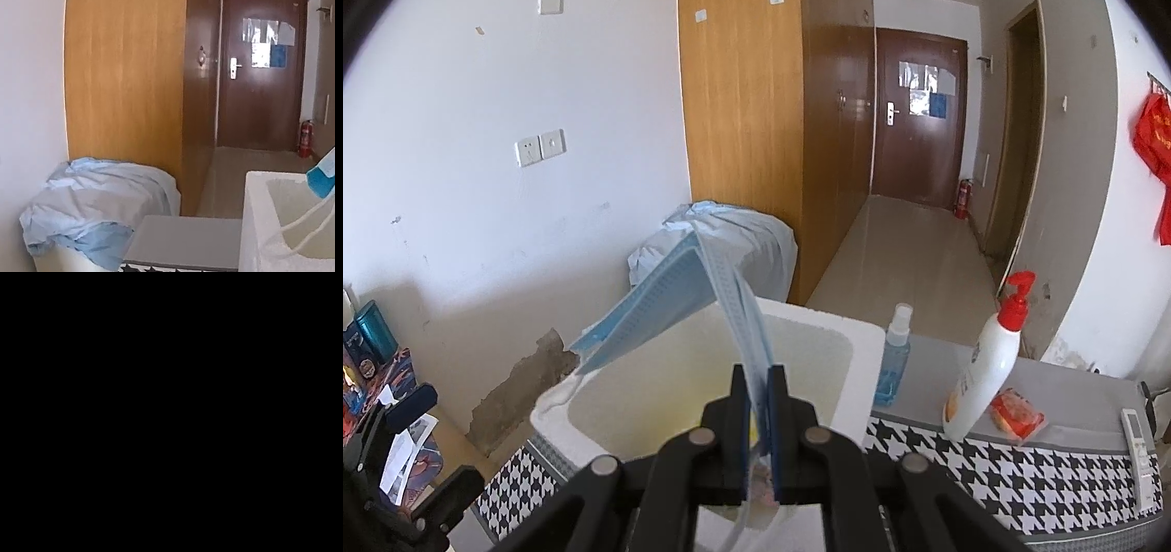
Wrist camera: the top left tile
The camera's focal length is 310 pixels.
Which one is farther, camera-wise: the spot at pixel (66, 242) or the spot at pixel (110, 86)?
The spot at pixel (110, 86).
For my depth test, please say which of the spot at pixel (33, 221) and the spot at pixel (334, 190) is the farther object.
The spot at pixel (33, 221).
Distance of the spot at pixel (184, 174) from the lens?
154.1 centimeters.
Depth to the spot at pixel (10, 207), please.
109.2 centimeters.
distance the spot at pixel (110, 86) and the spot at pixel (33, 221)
68.9 centimeters.
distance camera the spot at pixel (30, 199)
122.8 centimeters.
